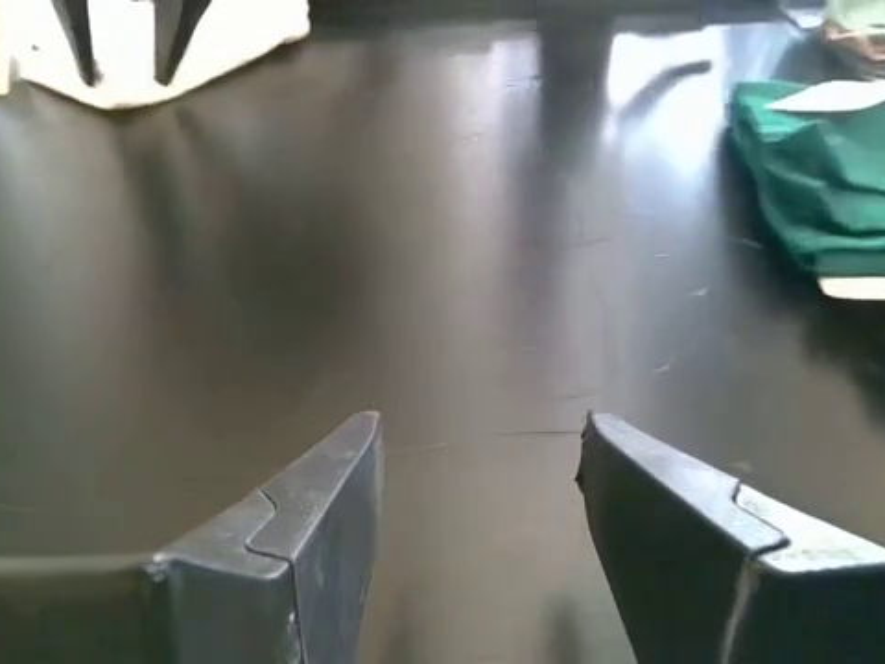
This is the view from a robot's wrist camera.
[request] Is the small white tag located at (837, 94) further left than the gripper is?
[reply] No.
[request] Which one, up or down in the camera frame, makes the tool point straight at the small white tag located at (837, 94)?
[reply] Up.
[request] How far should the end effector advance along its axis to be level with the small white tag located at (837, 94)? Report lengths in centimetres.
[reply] ~15.6 cm.
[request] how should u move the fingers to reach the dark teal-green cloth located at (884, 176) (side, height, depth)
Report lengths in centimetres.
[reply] Right by 13.7 cm, up by 3.6 cm, forward by 10.6 cm.
